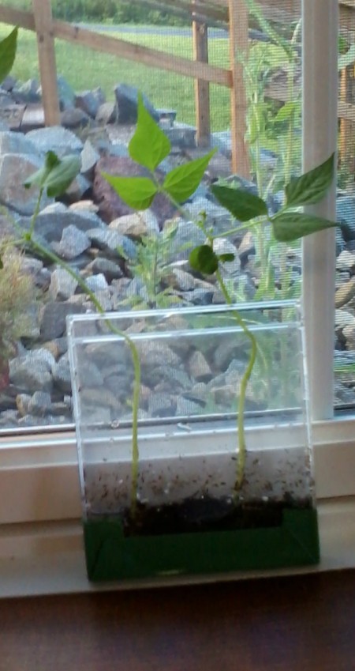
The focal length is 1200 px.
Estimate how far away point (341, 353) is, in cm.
71.1
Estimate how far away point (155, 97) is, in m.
0.67
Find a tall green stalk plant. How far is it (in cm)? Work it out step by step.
Position in the image: (238, 209)
Opposite edges: (140, 96), (241, 481)
Span in the image = sqrt((241 - 140)^2 + (481 - 96)^2) = 398 px
True span: about 21.2 cm
Distance = focal length * true span / span in the image = 1200 * 21.2 / 398 = 63.9 cm
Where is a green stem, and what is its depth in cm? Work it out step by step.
Position in the image: (117, 332)
Opposite edges: (42, 190), (134, 514)
Span in the image = sqrt((134 - 42)^2 + (514 - 190)^2) = 337 px
True span: about 18.3 cm
Distance = focal length * true span / span in the image = 1200 * 18.3 / 337 = 65.2 cm
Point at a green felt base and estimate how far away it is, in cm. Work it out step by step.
Position in the image: (200, 548)
Opposite edges: (87, 556), (317, 542)
Span in the image = sqrt((317 - 87)^2 + (556 - 542)^2) = 230 px
True span: about 12.6 cm
Distance = focal length * true span / span in the image = 1200 * 12.6 / 230 = 65.7 cm
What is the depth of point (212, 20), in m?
0.65
